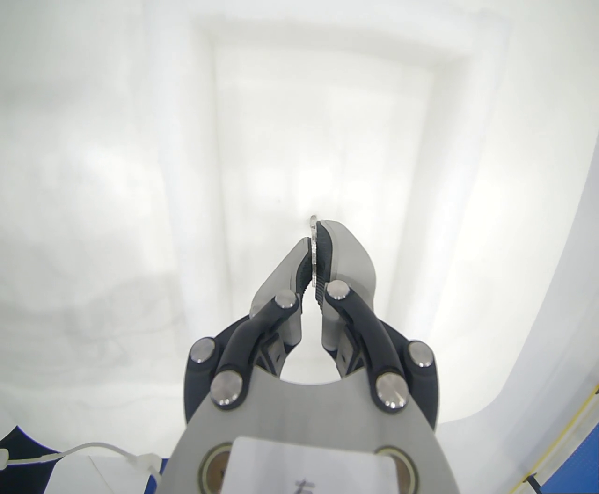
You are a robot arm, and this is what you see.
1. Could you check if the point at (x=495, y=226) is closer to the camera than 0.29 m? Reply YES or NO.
YES.
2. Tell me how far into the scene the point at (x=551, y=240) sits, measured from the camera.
0.210 m.
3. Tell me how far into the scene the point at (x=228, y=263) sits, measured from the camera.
Somewhere near 0.171 m.
